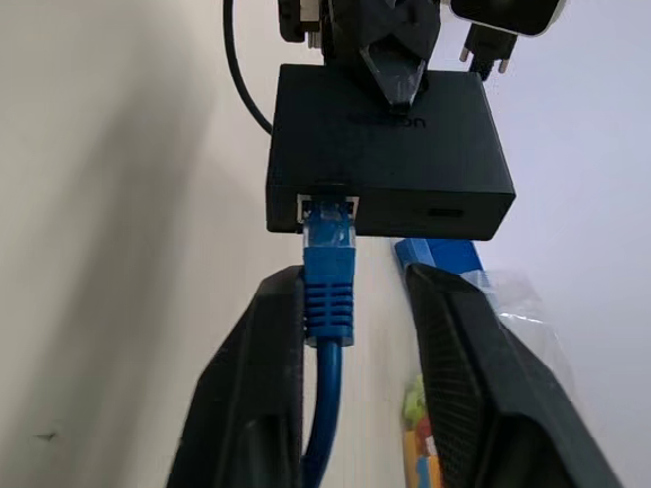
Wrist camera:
the depth at the box at (392, 150)?

about 4.4 in

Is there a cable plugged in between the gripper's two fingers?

Yes, a cable is plugged in there.

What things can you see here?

Black box, blue network cable, black cable, gripper fingers, another gripper, blue object, clear plastic bag, colourful item, pale surface

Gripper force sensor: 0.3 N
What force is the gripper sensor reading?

0.3 N

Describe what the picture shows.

A blue network cable is plugged into a black box above a pale surface, with black gripper fingers on either side of the cable and another dark gripper at the top.

Between point (298, 184) and point (58, 191), which is nearer the lens?

point (298, 184)

Determine whether point (445, 346) or point (87, 331) is closer to the camera.

point (445, 346)

